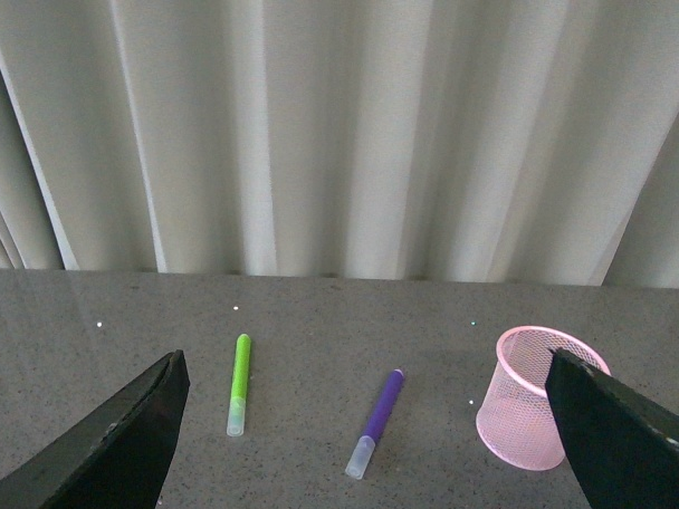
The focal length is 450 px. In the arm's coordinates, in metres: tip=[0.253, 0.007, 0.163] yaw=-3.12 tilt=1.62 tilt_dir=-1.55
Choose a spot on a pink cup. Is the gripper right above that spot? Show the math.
Pink cup: at (531, 397)
Going straight down, the gripper lands: below the picture
Offset right in the picture ≈ 0.162 m
Offset up in the picture ≈ 0.184 m
Picture right, in the arm's axes = (cos(yaw), sin(yaw)) = (cos(-3.12), sin(-3.12)) = (-1.000, -0.022)
Picture up, in the arm's axes = (-sin(yaw), cos(yaw)) = (0.022, -1.000)
Move = offset right × picture right + offset up × picture up = 0.162 × (-1.000, -0.022) + 0.184 × (0.022, -1.000) = (-0.158, -0.188) m
Target = tip + move = (0.253, 0.007) + (-0.158, -0.188) = (0.095, -0.181) m
Distance to move = √((-0.158)² + (-0.188)²) = 0.246 m
Lined up (within 0.02 m)? 0.246 ≥ 0.02, so no
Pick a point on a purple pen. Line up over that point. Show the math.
Purple pen: at (376, 422)
Going straight down, the gripper lands: below the picture
Offset right in the picture ≈ 0.052 m
Offset up in the picture ≈ 0.231 m
Picture right, in the arm's axes = (cos(yaw), sin(yaw)) = (cos(-3.12), sin(-3.12)) = (-1.000, -0.022)
Picture up, in the arm's axes = (-sin(yaw), cos(yaw)) = (0.022, -1.000)
Move = offset right × picture right + offset up × picture up = 0.052 × (-1.000, -0.022) + 0.231 × (0.022, -1.000) = (-0.047, -0.232) m
Target = tip + move = (0.253, 0.007) + (-0.047, -0.232) = (0.206, -0.225) m
Distance to move = √((-0.047)² + (-0.232)²) = 0.237 m
Lined up to begin with (within 0.02 m)? 0.237 ≥ 0.02, so no
